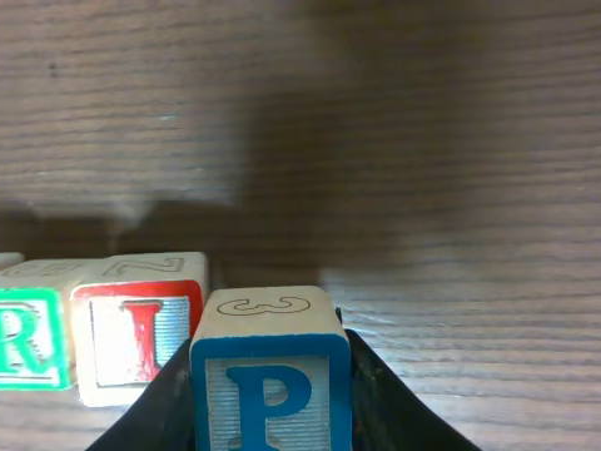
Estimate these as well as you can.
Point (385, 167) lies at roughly 4.7 in from the camera.
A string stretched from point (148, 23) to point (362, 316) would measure 4.2 in.
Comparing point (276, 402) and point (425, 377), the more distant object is point (425, 377).
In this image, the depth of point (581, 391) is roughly 5.0 in.
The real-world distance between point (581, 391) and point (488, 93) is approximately 3.6 in.
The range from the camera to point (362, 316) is 4.9 in.
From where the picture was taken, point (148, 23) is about 4.4 in away.
